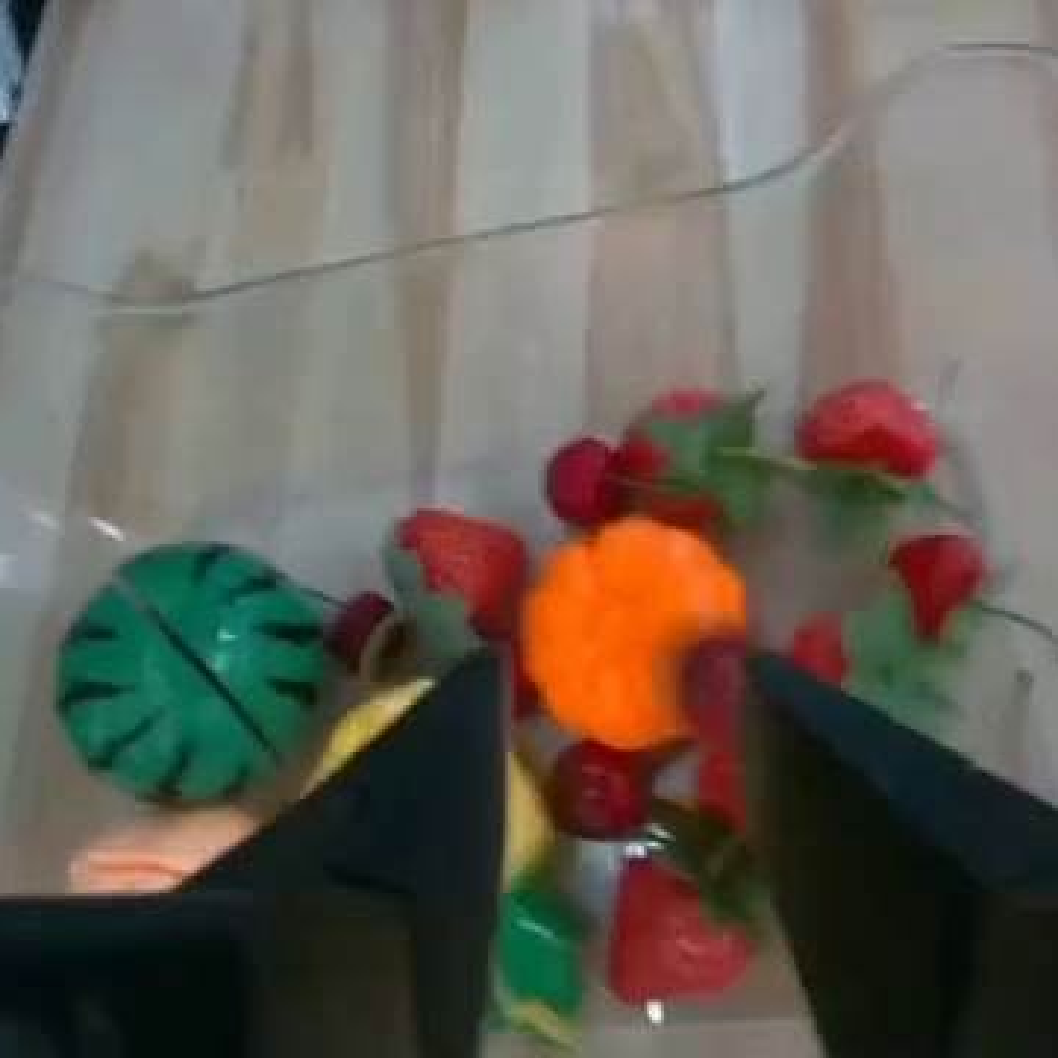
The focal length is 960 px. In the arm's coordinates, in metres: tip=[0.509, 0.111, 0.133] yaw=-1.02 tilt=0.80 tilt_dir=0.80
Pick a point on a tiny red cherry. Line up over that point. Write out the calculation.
Tiny red cherry: pixel (595, 783)
Going straight down, the gripper lands at: (725, 802)
Offset right in the image ≈ -0.028 m
Offset up in the image ≈ 0.006 m
Image right, in the arm's axes = (cos(yaw), sin(yaw)) = (cos(-1.02), sin(-1.02)) = (0.523, -0.852)
Image up, in the arm's axes = (-sin(yaw), cos(yaw)) = (0.852, 0.523)
Move = offset right × image right + offset up × image up = -0.028 × (0.523, -0.852) + 0.006 × (0.852, 0.523) = (-0.010, 0.027) m
New position = tip + move = (0.509, 0.111) + (-0.010, 0.027) = (0.499, 0.138) m
Length of the move = √((-0.010)² + 0.027²) = 0.029 m
Lined up before moving (within 0.02 m)? 0.029 ≥ 0.02, so no
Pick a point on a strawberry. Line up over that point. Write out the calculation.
Strawberry: pixel (862, 427)
Going straight down, the gripper lands at: (725, 802)
Offset right in the image ≈ 0.037 m
Offset up in the image ≈ 0.082 m
Image right, in the arm's axes = (cos(yaw), sin(yaw)) = (cos(-1.02), sin(-1.02)) = (0.523, -0.852)
Image up, in the arm's axes = (-sin(yaw), cos(yaw)) = (0.852, 0.523)
Move = offset right × image right + offset up × image up = 0.037 × (0.523, -0.852) + 0.082 × (0.852, 0.523) = (0.089, 0.011) m
New position = tip + move = (0.509, 0.111) + (0.089, 0.011) = (0.598, 0.122) m
Length of the move = √(0.089² + 0.011²) = 0.090 m
Lined up before moving (within 0.02 m)? 0.090 ≥ 0.02, so no
